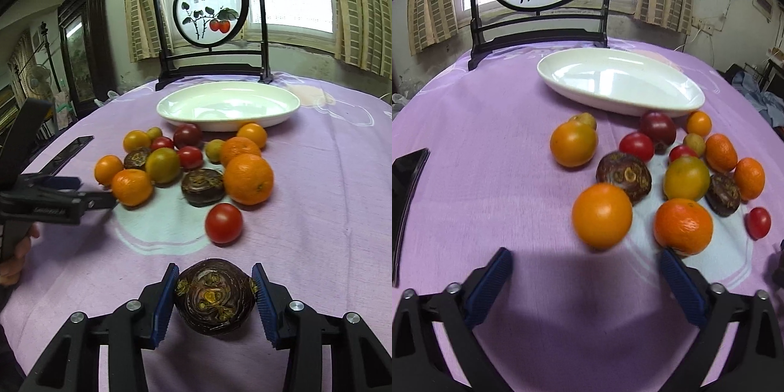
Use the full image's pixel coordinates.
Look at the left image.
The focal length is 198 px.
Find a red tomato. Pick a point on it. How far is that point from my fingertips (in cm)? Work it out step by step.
Where the fingertips would meet: at (217, 272), depth ≈ 12.9 cm
Red tomato: at (223, 223), depth ≈ 14.4 cm
Ahead = object depth - fingertip depth = 14.4 - 12.9 = 1.5 cm
Right of the fingertips ≈ 0.4 cm
Down from the fingertips ≈ -3.2 cm
Total distance = √(ahead² + right² + down²) = √(1.5² + 0.4² + (-3.2)²) = 3.6 cm
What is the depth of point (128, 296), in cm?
13.2
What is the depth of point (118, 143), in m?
0.298
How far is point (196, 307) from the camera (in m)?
0.090
